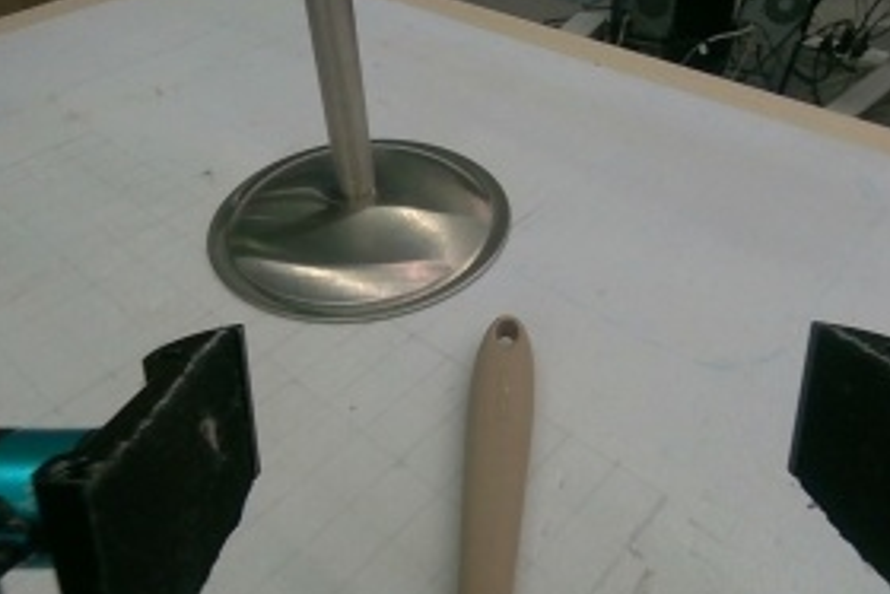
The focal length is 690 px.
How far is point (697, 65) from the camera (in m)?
1.62
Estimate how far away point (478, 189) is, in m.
0.35
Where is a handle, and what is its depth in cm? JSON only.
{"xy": [491, 481], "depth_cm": 22.0}
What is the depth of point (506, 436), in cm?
23.1
